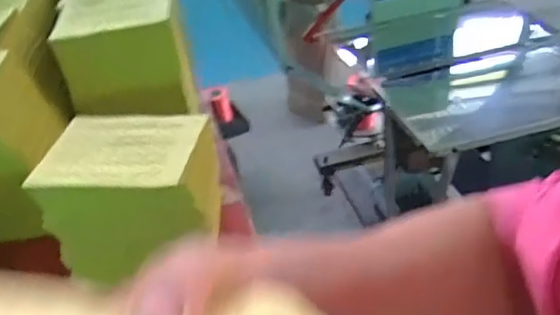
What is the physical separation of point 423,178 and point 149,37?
1.001 metres

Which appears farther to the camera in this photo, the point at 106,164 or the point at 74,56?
the point at 74,56

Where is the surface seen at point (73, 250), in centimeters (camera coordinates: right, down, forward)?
(-21.9, 9.9, 54.5)

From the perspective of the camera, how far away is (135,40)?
0.659 meters

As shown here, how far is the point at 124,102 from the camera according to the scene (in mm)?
728

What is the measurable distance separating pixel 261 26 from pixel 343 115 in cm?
34.6

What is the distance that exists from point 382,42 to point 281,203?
762 millimetres

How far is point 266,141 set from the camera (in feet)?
6.691

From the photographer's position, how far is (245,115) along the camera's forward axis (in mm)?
1992

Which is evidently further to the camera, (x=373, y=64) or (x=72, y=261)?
(x=373, y=64)

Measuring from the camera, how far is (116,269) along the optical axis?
0.562m

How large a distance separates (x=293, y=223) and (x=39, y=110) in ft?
4.453

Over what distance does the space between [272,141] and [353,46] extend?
2.298 ft

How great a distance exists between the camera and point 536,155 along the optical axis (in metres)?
1.206

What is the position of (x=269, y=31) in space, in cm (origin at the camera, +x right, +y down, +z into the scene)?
(-3.1, -36.2, 147.5)

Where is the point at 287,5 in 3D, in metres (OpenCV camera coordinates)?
(0.032, -0.615, 2.067)

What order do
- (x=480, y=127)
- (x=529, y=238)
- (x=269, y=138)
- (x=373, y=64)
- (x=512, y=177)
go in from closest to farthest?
(x=529, y=238)
(x=512, y=177)
(x=373, y=64)
(x=480, y=127)
(x=269, y=138)

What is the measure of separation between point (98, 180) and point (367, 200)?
1055 mm

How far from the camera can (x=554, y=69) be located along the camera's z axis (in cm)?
163.7

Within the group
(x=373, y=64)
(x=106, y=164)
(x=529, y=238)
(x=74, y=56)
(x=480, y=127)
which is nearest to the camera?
(x=529, y=238)

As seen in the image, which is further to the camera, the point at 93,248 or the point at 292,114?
the point at 292,114

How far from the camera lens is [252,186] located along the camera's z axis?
6.085 feet

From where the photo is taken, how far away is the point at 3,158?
1.912 ft
